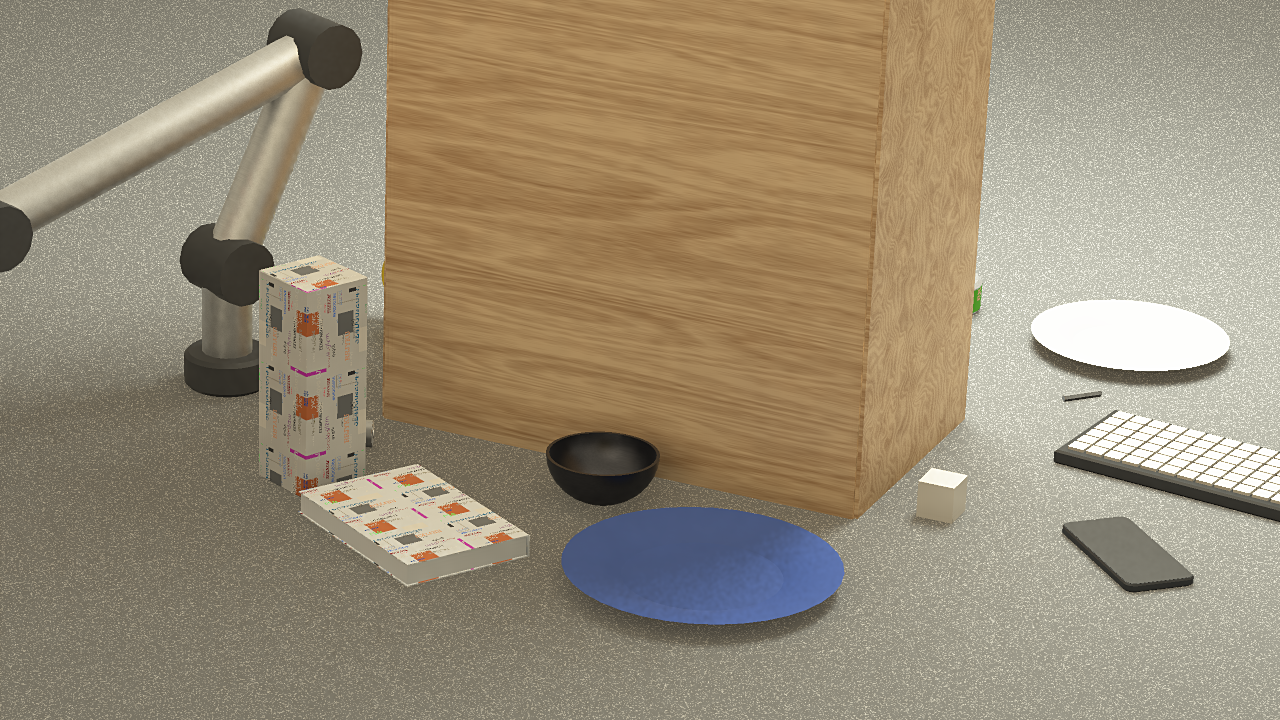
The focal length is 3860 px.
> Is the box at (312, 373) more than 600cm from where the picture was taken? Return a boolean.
false
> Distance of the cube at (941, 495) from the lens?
approx. 353cm
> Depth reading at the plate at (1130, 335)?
approx. 399cm
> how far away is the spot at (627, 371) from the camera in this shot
approx. 359cm
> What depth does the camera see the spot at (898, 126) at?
approx. 344cm
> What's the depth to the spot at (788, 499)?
approx. 356cm
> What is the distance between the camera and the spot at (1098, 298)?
approx. 410cm
